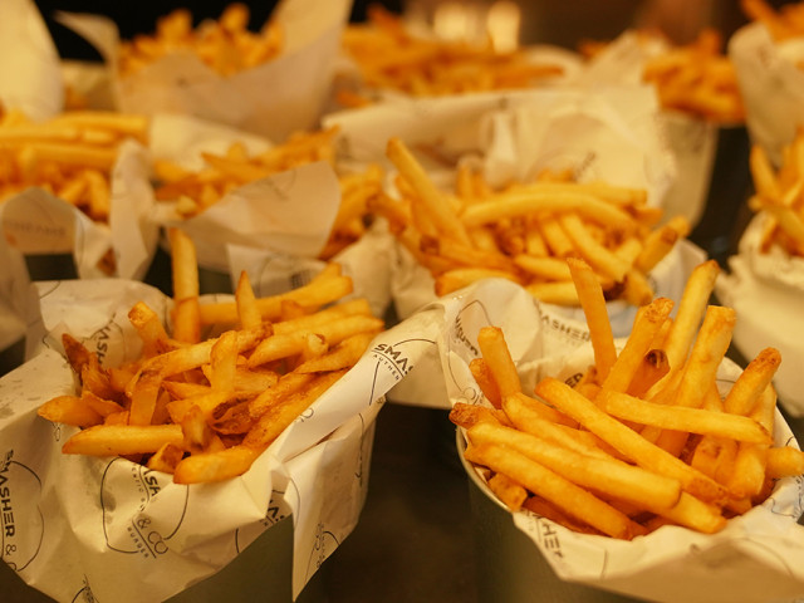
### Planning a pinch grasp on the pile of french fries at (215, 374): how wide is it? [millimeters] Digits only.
112

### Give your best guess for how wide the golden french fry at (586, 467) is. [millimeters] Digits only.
9

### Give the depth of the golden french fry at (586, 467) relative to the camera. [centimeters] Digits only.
35.5

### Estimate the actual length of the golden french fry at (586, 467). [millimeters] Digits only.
65

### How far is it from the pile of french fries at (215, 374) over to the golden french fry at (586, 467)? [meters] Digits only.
0.123

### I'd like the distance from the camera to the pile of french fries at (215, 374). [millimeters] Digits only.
382

